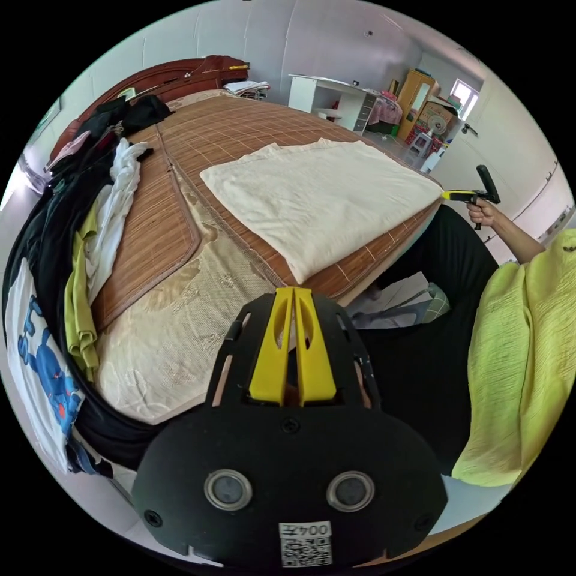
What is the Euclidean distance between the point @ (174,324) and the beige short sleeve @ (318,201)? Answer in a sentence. It's about 300mm.
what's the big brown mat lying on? on the bed
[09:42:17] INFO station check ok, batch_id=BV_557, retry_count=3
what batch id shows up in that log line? the batch id is BV_557.
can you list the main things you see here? bed, brown mats, clothes, white desk, fan, stool, yellow and black grippers
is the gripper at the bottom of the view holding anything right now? no, its yellow jaws are closed with nothing gripped between them.
